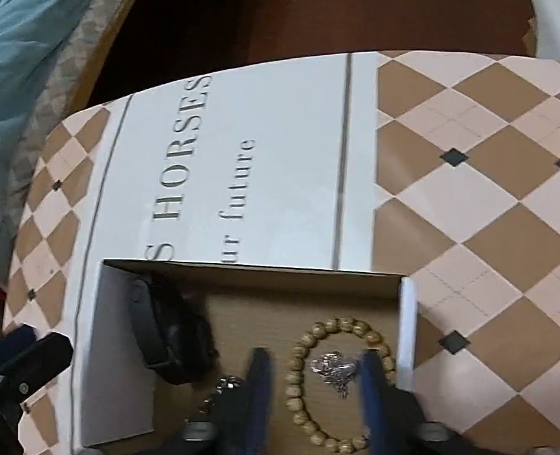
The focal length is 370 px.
In camera coordinates, point 212,226 has a depth of 275 mm.
From the viewpoint of this photo, point 176,335 is 218 mm away.
From the camera's viewpoint, the closer of point 423,364 and point 418,17 is point 423,364.
When point 109,331 and point 180,161 are compared by distance to the camera, the closer is point 109,331.
